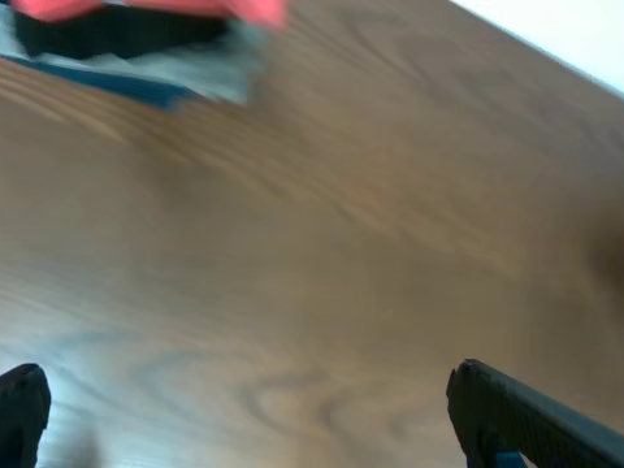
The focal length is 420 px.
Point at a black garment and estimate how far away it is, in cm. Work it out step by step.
Pixel: (126, 31)
Edge pixels: (15, 34), (227, 28)
Size in the image = sqrt((227 - 15)**2 + (34 - 28)**2) = 212 px
True size ~ 18.7 cm
Depth = focal length * true size / size in the image = 420 * 18.7 / 212 = 37.0 cm
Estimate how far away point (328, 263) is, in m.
0.496
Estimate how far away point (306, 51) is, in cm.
51.7
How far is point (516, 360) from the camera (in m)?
0.572
